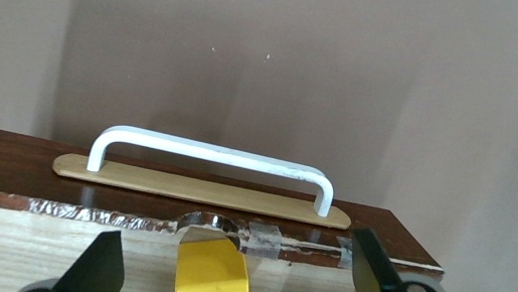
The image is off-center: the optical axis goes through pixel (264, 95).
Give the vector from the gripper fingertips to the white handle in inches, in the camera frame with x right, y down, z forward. -2.9, -1.4, 3.0
